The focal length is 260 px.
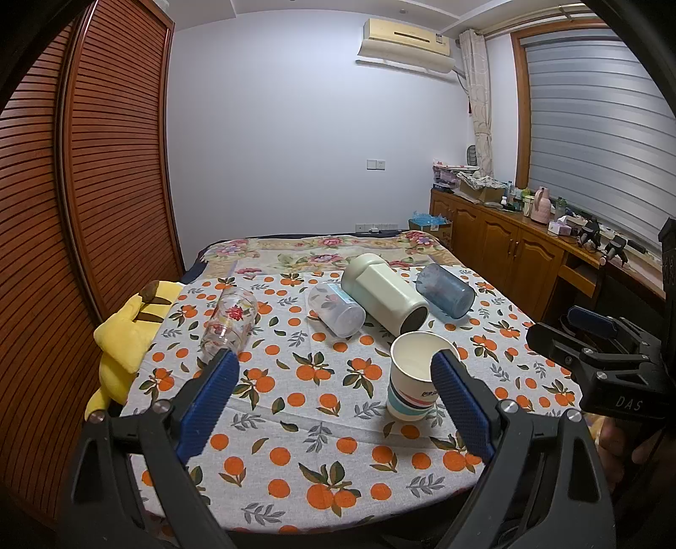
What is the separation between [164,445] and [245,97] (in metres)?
2.36

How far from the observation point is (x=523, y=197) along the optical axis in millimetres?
1544

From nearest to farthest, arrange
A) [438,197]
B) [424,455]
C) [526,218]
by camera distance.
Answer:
[424,455]
[526,218]
[438,197]

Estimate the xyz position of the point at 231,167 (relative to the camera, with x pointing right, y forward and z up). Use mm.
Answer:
(-889, 1919, 965)

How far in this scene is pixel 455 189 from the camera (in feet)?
6.39

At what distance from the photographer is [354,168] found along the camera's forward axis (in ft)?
7.02

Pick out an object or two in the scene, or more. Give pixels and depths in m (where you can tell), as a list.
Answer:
- blue-grey cup [444,289]: 0.418 m
- frosted plastic cup [336,308]: 0.362 m
- yellow plush toy [127,325]: 0.448 m
- slatted wooden wardrobe [85,190]
- cream tumbler [382,294]: 0.368 m
- orange-print tablecloth [321,406]: 0.269 m

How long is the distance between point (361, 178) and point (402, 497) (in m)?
2.32

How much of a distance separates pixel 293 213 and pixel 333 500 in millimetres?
2238

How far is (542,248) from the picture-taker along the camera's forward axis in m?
1.16

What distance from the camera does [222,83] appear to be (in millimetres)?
1544

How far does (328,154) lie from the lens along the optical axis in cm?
204.5

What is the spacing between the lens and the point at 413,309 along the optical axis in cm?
34.1

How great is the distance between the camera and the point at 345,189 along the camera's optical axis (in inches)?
87.28

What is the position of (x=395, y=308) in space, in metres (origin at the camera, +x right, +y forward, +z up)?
(0.080, 0.348, -0.038)

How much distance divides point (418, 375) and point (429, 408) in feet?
0.13

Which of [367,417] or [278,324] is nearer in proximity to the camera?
[367,417]

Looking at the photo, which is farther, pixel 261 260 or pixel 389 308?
pixel 261 260
